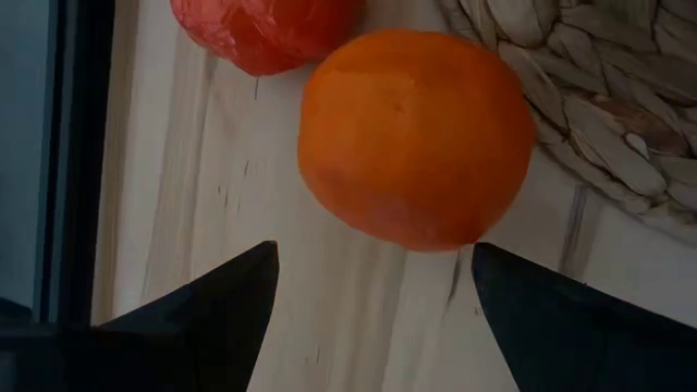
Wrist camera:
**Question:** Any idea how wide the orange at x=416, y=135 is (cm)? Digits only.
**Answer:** 6.8

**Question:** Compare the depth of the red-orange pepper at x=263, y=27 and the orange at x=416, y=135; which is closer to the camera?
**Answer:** orange

